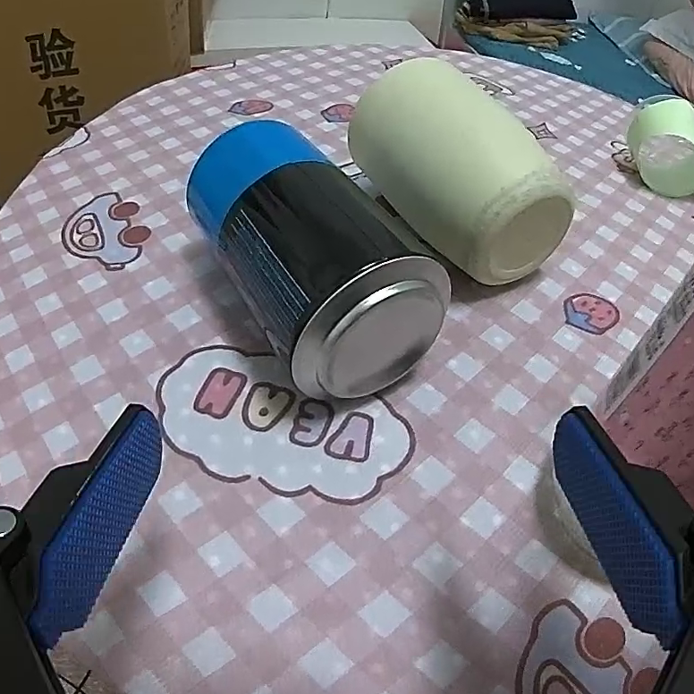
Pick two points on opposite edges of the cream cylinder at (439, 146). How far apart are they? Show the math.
True size ≈ 12.0 cm
Edges: (376, 80), (547, 259)
Size in pixels = √((547 - 376)² + (259 - 80)²) = 248 px
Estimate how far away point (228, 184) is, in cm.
21.4
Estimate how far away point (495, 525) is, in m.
0.169
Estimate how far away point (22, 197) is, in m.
0.293
